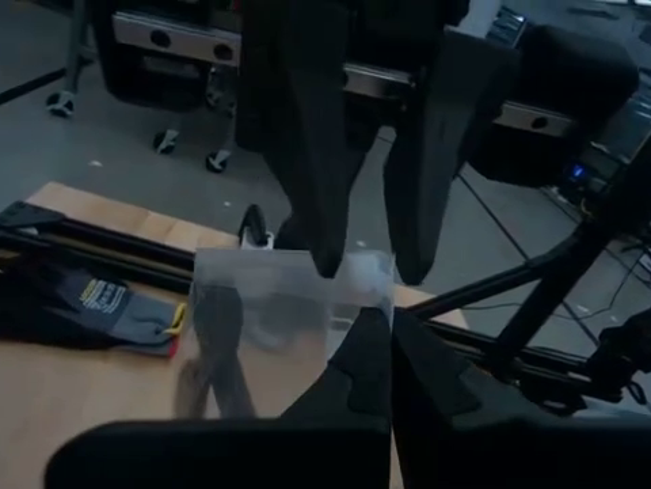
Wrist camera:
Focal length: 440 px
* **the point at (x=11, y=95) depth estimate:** 257.2 centimeters.
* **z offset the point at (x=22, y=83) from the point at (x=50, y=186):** 205.8 centimeters.
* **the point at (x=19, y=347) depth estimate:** 44.8 centimeters.
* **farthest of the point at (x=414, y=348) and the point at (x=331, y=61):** The point at (x=331, y=61).
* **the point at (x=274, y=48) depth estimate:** 12.9 centimeters.
